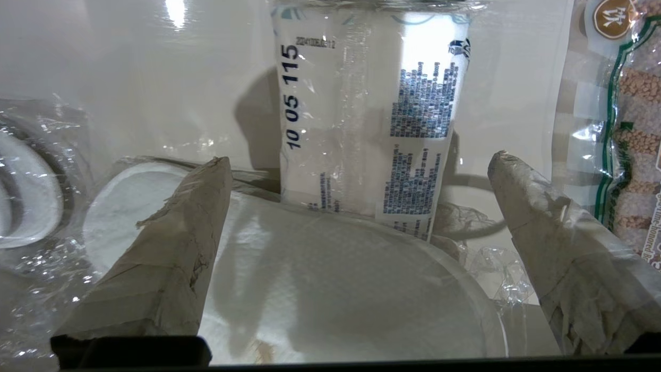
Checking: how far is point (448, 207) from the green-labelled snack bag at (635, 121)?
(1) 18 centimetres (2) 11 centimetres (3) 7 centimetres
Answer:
2
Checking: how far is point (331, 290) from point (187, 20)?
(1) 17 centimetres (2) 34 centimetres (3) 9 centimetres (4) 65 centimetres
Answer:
1
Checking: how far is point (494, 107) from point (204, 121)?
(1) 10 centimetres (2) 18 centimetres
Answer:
2
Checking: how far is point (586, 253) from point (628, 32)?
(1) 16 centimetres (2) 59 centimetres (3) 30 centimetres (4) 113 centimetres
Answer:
1
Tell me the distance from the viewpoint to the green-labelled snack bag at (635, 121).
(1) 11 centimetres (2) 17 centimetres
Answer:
2
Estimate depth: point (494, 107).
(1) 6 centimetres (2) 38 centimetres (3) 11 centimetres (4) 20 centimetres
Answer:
4
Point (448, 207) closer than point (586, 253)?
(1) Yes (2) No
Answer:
2
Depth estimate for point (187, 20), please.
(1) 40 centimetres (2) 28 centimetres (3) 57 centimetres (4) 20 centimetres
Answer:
4
